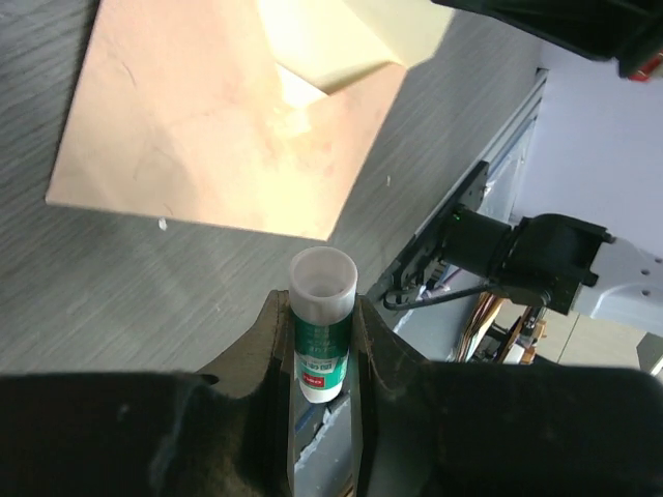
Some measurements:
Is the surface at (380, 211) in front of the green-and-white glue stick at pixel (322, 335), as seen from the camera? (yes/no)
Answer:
No.
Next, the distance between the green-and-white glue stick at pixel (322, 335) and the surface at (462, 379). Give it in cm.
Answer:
8
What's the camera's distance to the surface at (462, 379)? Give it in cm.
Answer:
4
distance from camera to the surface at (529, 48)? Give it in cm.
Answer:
46
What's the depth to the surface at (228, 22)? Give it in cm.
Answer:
15
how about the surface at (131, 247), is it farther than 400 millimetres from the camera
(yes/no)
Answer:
No.
